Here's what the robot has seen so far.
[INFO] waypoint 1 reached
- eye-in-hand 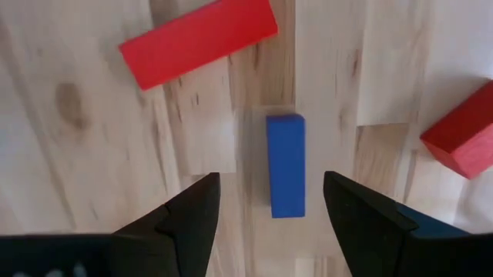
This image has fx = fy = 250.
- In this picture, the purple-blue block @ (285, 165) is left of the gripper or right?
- Easy: right.
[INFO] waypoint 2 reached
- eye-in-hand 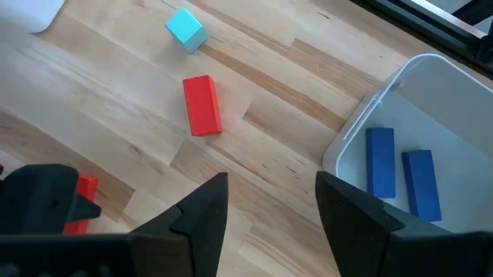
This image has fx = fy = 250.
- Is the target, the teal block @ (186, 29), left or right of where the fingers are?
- The answer is left.
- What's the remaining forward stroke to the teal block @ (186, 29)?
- Around 19.4 cm to go.
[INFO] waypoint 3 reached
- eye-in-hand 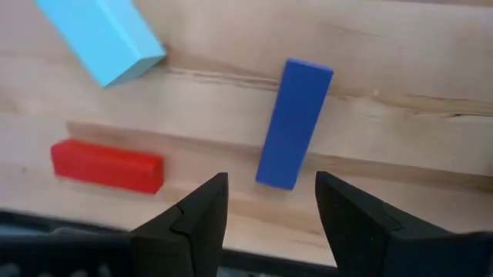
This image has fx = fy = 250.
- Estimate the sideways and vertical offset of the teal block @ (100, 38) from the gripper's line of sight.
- Shift 8.5 cm to the left and 5.9 cm up.
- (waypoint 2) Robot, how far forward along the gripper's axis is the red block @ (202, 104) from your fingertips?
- Looks like 16.2 cm.
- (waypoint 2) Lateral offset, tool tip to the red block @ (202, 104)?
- Maybe 6.3 cm to the left.
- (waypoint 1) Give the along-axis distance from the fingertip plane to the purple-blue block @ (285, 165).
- The purple-blue block @ (285, 165): 6.0 cm.
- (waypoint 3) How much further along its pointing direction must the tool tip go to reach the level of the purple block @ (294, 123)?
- Looks like 4.6 cm.
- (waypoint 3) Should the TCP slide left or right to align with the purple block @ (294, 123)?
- Hmm, right.
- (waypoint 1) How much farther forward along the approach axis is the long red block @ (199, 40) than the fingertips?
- The long red block @ (199, 40): 5.7 cm.
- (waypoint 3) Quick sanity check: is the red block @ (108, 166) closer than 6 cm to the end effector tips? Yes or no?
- No.
